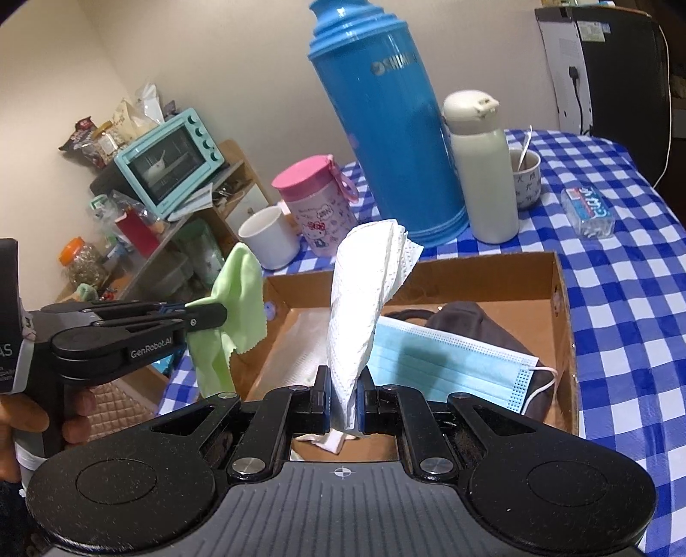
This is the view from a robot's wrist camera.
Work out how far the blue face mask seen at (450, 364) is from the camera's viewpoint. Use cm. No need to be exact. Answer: 24 cm
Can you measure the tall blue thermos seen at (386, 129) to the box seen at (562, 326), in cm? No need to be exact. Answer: 27 cm
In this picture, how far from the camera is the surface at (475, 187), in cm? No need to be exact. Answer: 33 cm
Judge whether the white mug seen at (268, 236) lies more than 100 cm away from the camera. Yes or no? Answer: no
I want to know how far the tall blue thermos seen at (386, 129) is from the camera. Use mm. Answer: 322 mm
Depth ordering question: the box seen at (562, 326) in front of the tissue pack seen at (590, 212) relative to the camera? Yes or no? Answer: yes
